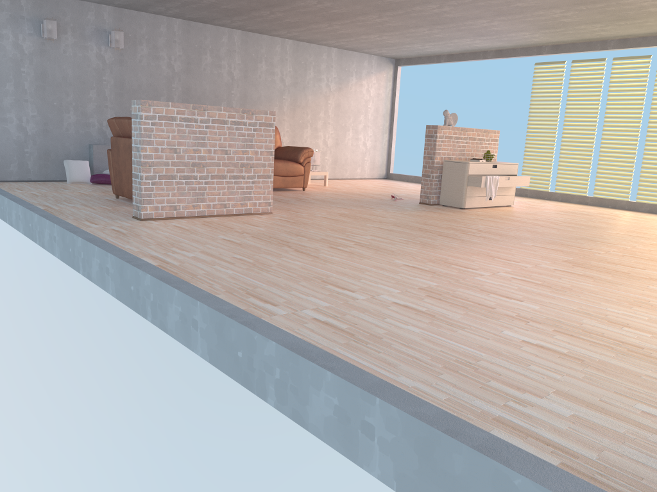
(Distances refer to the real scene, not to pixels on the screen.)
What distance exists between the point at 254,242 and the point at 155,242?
0.73m

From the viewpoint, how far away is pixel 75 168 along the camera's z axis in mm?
7848

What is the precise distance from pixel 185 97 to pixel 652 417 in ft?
27.5

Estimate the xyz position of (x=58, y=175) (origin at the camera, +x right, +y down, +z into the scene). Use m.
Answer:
(-3.80, -0.99, 7.99)

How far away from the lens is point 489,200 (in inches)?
303

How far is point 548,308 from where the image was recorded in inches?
120

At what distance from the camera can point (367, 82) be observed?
1136 cm

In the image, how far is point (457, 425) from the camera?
1.44 metres

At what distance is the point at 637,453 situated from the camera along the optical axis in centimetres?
162

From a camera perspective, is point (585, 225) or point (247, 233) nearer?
point (247, 233)

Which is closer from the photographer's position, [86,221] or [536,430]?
[536,430]

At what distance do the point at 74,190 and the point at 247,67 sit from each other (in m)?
3.87

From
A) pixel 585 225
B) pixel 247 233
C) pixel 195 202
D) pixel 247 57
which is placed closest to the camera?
pixel 247 233

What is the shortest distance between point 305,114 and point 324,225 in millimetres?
5569

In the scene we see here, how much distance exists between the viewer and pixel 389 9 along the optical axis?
7294 mm

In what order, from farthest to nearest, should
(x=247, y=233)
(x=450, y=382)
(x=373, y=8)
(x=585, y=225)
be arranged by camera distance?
(x=373, y=8) → (x=585, y=225) → (x=247, y=233) → (x=450, y=382)

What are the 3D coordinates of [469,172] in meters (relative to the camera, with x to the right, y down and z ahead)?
(1.82, -0.94, 7.30)

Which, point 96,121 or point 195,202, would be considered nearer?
point 195,202

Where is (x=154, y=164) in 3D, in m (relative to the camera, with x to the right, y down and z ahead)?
(-1.55, -0.73, 5.08)

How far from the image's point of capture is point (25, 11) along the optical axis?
7.37 metres

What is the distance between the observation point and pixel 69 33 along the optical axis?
7.76 m

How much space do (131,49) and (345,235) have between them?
5322 mm

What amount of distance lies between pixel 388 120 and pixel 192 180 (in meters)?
7.33
